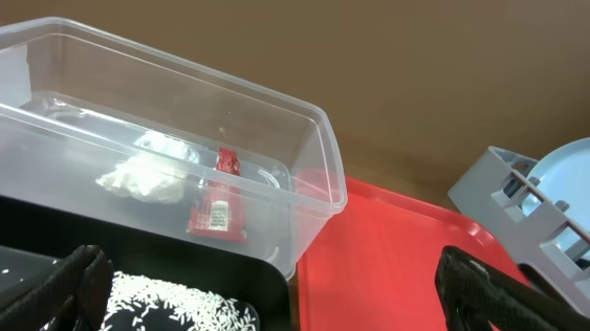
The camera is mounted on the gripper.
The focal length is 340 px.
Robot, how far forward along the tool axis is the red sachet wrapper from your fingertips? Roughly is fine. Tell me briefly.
Something like 14 centimeters.
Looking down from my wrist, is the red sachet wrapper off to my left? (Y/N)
Y
